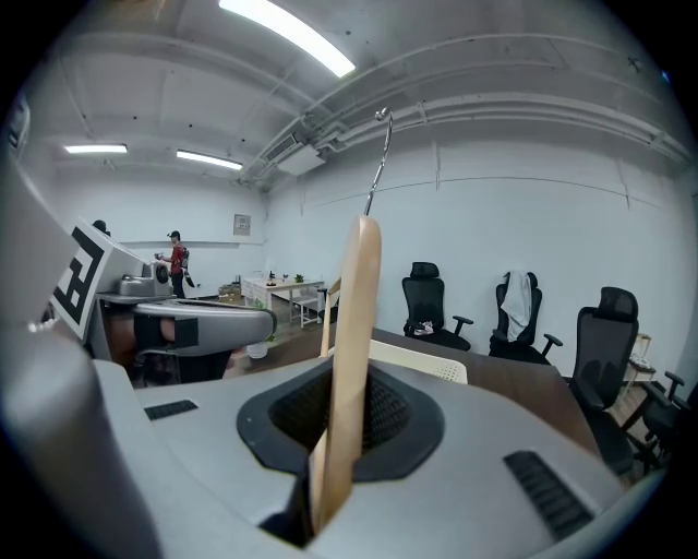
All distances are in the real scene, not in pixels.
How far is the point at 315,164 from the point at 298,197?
97.9 centimetres

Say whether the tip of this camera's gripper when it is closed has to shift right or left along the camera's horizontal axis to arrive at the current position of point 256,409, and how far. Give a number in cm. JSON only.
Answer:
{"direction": "left", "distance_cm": 3.0}

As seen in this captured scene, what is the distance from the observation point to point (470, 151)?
1.396 meters

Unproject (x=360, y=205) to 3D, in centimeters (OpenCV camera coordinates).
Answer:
(17.0, -111.2, 242.6)

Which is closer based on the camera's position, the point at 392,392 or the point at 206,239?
the point at 392,392

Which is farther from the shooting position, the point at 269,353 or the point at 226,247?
the point at 226,247

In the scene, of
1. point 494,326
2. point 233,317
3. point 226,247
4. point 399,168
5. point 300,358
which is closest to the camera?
point 233,317

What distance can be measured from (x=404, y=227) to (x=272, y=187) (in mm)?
4159

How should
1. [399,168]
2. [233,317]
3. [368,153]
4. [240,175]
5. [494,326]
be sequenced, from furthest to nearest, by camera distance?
[240,175], [368,153], [399,168], [494,326], [233,317]

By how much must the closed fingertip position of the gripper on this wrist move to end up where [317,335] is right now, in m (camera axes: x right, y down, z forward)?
(-0.161, 0.256, 0.744)

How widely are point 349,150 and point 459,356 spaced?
3.240 metres

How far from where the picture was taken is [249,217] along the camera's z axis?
4.139 meters

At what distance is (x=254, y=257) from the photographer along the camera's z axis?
4.490 m

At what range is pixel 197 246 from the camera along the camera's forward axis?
3.196 m

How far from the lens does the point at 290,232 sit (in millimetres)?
3638

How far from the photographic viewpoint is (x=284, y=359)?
24.41 inches

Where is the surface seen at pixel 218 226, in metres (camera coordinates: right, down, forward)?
(-3.360, -1.324, 3.509)

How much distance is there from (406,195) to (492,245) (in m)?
1.196

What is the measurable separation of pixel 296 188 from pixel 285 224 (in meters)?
0.901

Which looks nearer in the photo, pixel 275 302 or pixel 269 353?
pixel 269 353

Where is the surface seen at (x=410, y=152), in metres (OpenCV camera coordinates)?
(0.833, -1.712, 1.861)

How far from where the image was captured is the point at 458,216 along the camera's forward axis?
1604 mm

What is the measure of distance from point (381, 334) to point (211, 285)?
4659mm

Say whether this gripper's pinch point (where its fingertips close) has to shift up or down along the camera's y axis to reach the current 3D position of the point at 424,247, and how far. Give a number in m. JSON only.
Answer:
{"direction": "up", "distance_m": 0.425}

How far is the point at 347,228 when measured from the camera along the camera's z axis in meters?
2.594

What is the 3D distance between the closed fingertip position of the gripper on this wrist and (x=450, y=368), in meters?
0.456

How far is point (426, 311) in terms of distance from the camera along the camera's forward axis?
1680 mm
